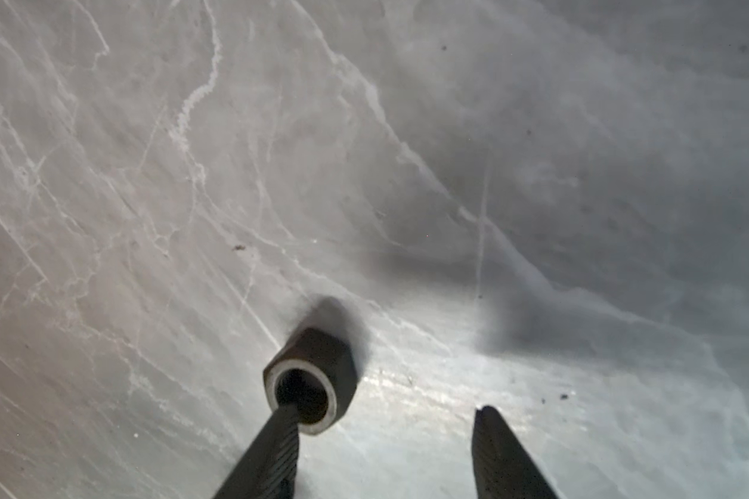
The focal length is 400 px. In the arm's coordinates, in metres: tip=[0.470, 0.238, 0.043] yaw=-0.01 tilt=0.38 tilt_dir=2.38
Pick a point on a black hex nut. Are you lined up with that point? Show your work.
Black hex nut: pixel (312, 378)
Where the gripper would land: (404, 366)
Gap right in the image ≈ -0.026 m
Gap up in the image ≈ -0.005 m
Image right, in the arm's axes = (cos(yaw), sin(yaw)) = (cos(-0.01), sin(-0.01)) = (1.000, -0.010)
Image up, in the arm's axes = (-sin(yaw), cos(yaw)) = (0.010, 1.000)
Move = gap right × image right + gap up × image up = -0.026 × (1.000, -0.010) + (-0.005) × (0.010, 1.000) = (-0.026, -0.005) m
Target = tip + move = (0.470, 0.238) + (-0.026, -0.005) = (0.444, 0.233) m
Distance to move = √((-0.026)² + (-0.005)²) = 0.026 m
Lined up (within 0.02 m)? 0.026 ≥ 0.02, so no
